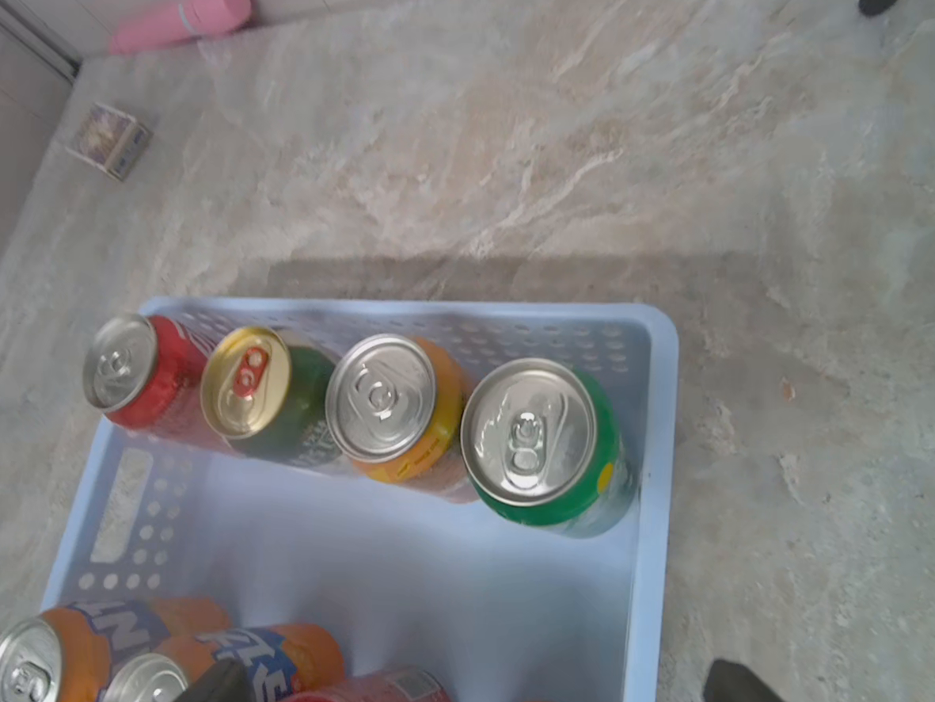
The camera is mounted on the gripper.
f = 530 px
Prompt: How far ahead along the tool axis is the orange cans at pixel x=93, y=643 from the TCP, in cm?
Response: 12.5 centimetres

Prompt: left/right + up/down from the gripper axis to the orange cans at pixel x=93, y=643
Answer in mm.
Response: 198 millimetres left, then 146 millimetres down

